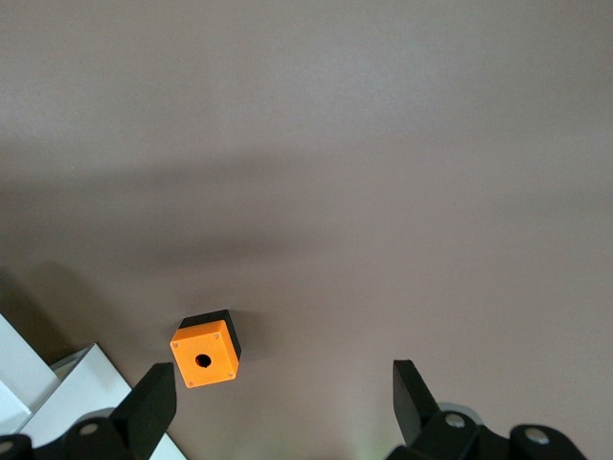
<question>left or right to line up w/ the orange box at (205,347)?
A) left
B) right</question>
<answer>A) left</answer>
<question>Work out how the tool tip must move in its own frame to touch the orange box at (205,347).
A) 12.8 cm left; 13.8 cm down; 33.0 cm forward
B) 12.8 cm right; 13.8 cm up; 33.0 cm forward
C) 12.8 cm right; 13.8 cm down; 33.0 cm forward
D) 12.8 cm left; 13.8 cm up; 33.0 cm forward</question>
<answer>A) 12.8 cm left; 13.8 cm down; 33.0 cm forward</answer>
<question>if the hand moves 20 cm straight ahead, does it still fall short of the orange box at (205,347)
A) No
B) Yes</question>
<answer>B) Yes</answer>
